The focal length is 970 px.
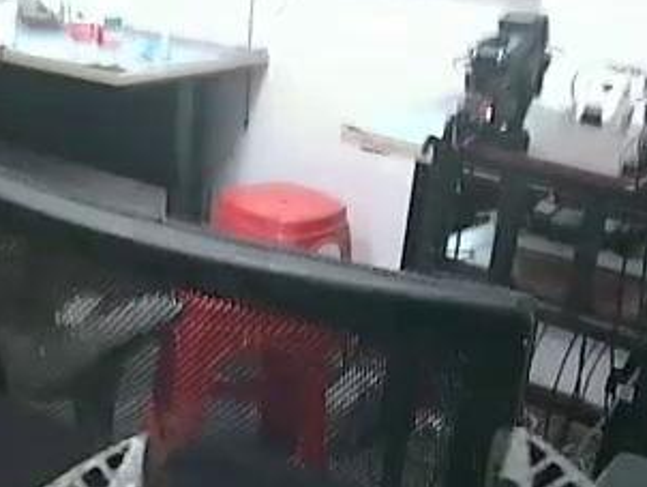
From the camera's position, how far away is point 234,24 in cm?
249.6

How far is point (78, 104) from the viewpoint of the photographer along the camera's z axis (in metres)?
2.490

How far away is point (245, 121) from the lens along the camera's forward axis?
254.6cm

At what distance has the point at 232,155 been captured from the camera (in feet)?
8.497

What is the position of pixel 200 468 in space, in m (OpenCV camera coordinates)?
(-0.080, 0.147, 0.624)

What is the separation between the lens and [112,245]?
56.3 cm

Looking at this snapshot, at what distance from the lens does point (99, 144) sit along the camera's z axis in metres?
2.495

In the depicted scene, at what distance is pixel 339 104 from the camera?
2388mm

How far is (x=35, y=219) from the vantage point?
1.898 feet

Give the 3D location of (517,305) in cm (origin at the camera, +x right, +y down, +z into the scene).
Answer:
(9.9, 3.2, 50.3)

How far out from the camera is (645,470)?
2.803ft

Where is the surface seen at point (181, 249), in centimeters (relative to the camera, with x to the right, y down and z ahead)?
(-8.1, 0.4, 54.5)
